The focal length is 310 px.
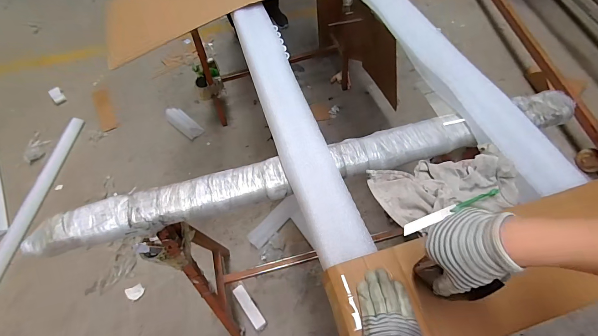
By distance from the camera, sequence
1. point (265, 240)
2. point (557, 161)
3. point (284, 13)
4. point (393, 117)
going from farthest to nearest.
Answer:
1. point (284, 13)
2. point (393, 117)
3. point (265, 240)
4. point (557, 161)

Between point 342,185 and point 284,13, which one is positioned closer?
point 342,185

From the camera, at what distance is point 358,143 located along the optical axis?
2.327 feet

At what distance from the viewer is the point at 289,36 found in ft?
8.028

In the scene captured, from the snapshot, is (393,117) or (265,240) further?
(393,117)

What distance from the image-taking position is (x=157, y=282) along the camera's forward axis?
1.398m

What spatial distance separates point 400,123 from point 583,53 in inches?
56.18

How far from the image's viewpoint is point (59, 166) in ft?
5.788

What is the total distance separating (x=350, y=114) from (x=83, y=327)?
1688 millimetres

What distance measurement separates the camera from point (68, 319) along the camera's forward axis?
1.346m

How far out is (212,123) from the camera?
190.7 centimetres

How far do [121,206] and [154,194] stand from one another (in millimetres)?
68

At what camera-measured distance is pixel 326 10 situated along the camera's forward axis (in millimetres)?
1852

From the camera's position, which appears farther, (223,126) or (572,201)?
(223,126)

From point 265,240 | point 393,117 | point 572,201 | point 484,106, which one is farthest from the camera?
point 393,117

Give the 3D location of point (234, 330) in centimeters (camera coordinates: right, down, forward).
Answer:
(-24.7, 61.9, 118.2)

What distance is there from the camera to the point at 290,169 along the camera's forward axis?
635 millimetres

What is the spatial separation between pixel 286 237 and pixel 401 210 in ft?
3.149

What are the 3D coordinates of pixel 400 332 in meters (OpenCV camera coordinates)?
(0.137, 0.222, 0.420)

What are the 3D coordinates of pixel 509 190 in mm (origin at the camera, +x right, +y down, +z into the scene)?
(406, 44, 599)

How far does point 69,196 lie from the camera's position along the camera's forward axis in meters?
1.652

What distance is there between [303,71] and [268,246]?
1229mm

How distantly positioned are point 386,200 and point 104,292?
1.408 meters
